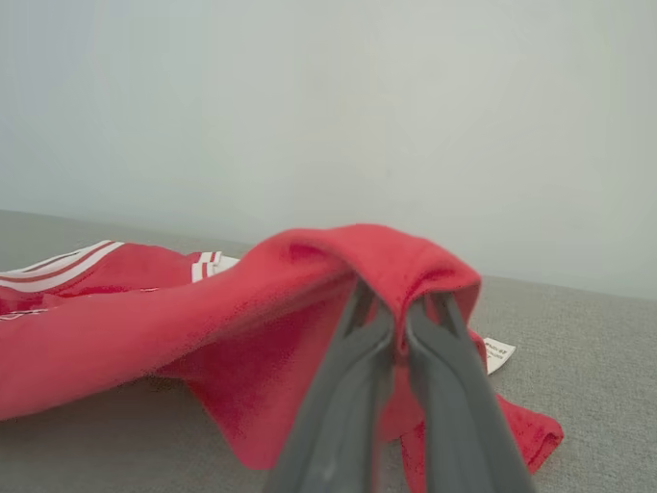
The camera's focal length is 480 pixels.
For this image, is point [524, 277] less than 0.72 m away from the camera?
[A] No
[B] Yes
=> [B]
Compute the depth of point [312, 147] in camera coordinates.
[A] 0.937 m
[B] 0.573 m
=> [B]
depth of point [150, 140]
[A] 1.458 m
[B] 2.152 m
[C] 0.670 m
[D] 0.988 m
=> [C]
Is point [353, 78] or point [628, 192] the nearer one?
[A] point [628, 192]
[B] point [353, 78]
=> [A]
